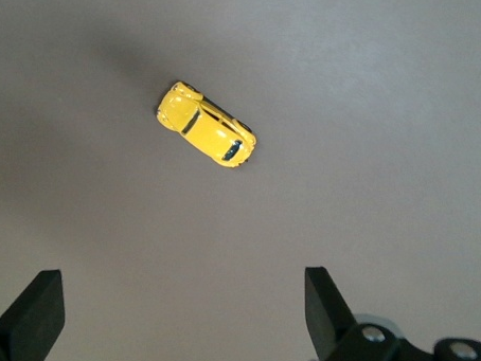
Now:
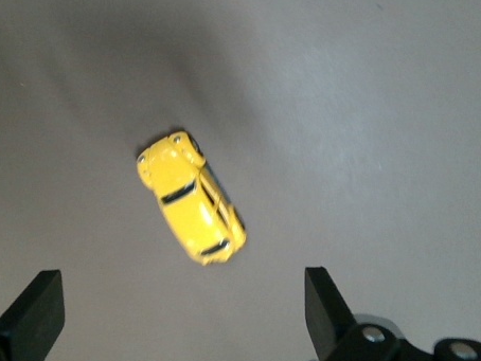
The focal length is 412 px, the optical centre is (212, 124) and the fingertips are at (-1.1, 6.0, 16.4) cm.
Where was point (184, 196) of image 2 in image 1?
[194, 122]
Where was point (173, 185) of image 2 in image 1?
[185, 119]
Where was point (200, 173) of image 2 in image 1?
[201, 103]
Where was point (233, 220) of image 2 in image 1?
[239, 128]
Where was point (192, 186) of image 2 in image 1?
[197, 114]
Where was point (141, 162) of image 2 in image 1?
[159, 115]
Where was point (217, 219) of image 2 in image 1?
[225, 129]
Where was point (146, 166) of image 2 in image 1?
[163, 116]
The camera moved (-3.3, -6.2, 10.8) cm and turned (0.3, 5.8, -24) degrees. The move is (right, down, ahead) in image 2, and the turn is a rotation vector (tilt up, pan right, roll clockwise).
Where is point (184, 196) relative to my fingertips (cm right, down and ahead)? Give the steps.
Same point in image 1: (194, 122)
Lens distortion: small
With the camera's turn undone = (194, 122) rotated by (-0.3, -5.8, 24) degrees = (155, 108)
Shift in y = 108 - 196 = -88 px
Pixels from centre = 108 - 124 = -16 px
Depth = (focal length · move down - pixels from centre · move ahead) / shift = (412 · (-6.2) - (-16) · 10.8) / (-88) = (-2554.4 - (-172.8)) / (-88) = -2381.6 / (-88) = 27.1 cm
Right of the camera = (x - centre x) · depth / focal length = (184 - 212) · 27.1 / 412 = -1.8 cm
Down from the camera = (y - centre y) · depth / focal length = (196 - 124) · 27.1 / 412 = 4.7 cm
From the fingertips = (right, down, depth) - fingertips = (-1.8, 4.7, 27.1) - (-1.1, 6.0, 16.4) = (-0.7, -1.3, 10.7) cm
Would the fingertips close on that exact spot? no
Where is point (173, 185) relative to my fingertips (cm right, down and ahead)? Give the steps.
Same point in image 1: (185, 119)
Lens distortion: small
With the camera's turn undone = (185, 119) rotated by (-0.3, -5.8, 24) degrees = (148, 102)
Shift in y = 102 - 185 = -83 px
Pixels from centre = 102 - 124 = -22 px
Depth = (focal length · move down - pixels from centre · move ahead) / shift = (412 · (-6.2) - (-22) · 10.8) / (-83) = (-2554.4 - (-237.6)) / (-83) = -2316.8 / (-83) = 27.9 cm
Right of the camera = (x - centre x) · depth / focal length = (173 - 212) · 27.9 / 412 = -2.6 cm
Down from the camera = (y - centre y) · depth / focal length = (185 - 124) · 27.9 / 412 = 4.1 cm
From the fingertips = (right, down, depth) - fingertips = (-2.6, 4.1, 27.9) - (-1.1, 6.0, 16.4) = (-1.5, -1.9, 11.5) cm
Would the fingertips close on that exact spot? no
